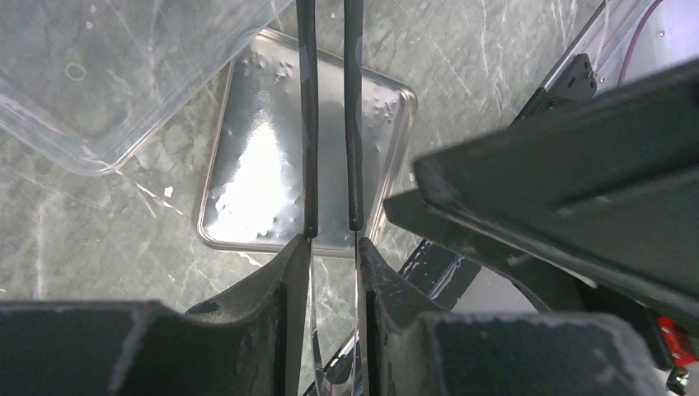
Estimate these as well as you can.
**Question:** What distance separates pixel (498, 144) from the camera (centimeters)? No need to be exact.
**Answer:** 9

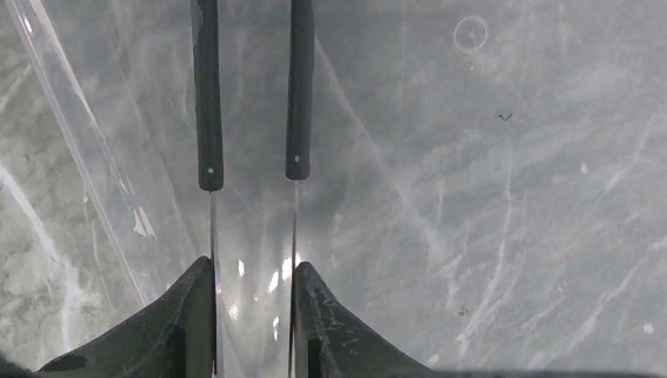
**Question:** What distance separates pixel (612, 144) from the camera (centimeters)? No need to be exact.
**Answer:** 18

